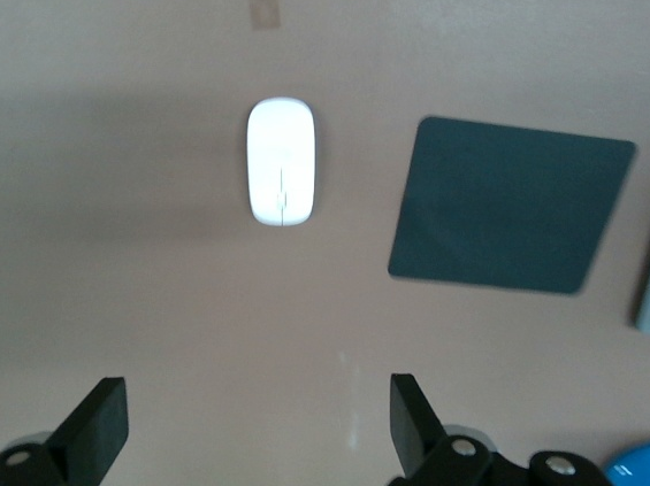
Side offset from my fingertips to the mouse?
Right: 4 mm
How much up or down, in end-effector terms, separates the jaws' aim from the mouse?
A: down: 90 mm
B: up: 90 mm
B
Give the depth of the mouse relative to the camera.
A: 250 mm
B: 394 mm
B
